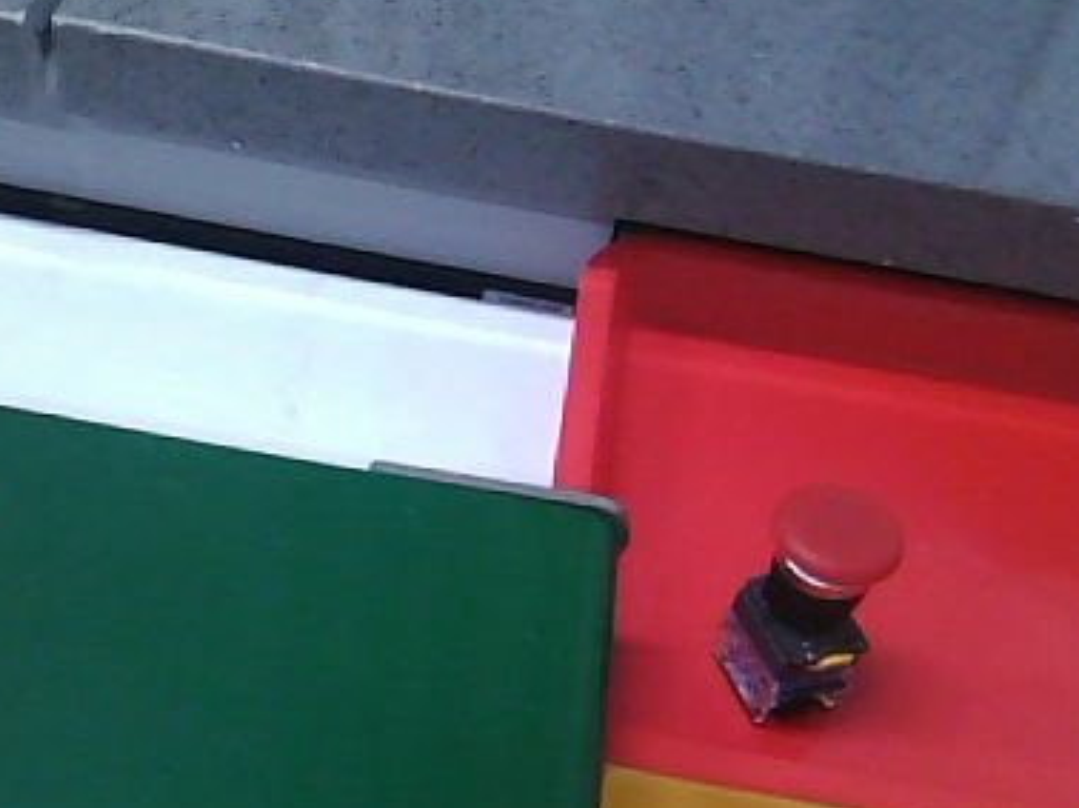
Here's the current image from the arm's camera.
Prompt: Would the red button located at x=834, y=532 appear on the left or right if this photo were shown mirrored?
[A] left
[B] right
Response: [A]

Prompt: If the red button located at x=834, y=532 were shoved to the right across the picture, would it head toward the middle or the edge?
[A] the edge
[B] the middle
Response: [A]

